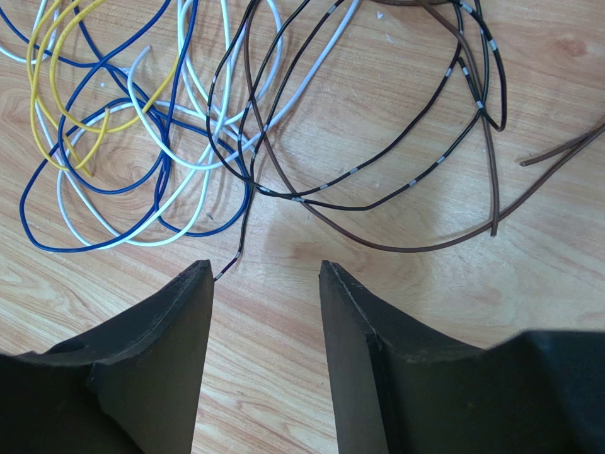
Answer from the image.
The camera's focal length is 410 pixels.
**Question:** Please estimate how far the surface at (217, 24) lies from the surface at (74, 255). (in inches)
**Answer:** About 5.5 inches

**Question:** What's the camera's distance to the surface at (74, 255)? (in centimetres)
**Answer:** About 20.8 centimetres

